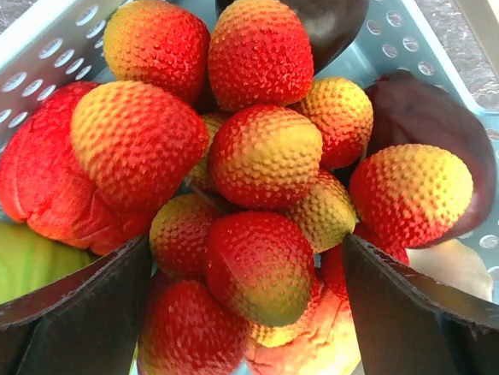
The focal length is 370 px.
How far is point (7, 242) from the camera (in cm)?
13.2
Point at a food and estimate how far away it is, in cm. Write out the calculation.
Location: (260, 50)
Edges: (207, 58), (309, 45)
Size in the image = √((309 - 207)² + (58 - 45)²) = 103 px
Physical size ≈ 3.4 cm
Depth = focal length × physical size / size in the image = 370 × 3.4 / 103 = 12.2 cm
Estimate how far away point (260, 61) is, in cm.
11.6
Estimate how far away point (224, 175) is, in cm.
11.6
